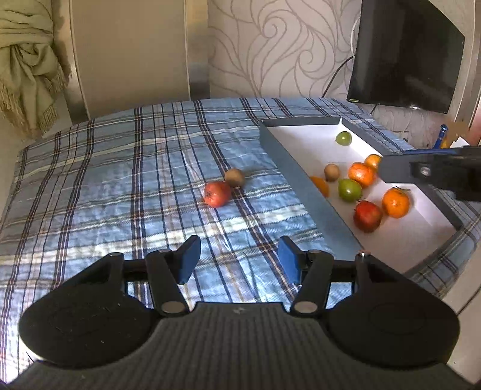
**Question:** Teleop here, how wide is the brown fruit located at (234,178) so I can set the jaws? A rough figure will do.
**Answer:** A grasp on the brown fruit located at (234,178) requires a jaw opening of about 26 millimetres.

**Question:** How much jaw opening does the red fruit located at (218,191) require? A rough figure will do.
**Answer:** Measured across, the red fruit located at (218,191) comes to 29 millimetres.

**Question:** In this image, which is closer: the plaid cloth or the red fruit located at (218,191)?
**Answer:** Of the plaid cloth and the red fruit located at (218,191), the shallower in depth is the red fruit.

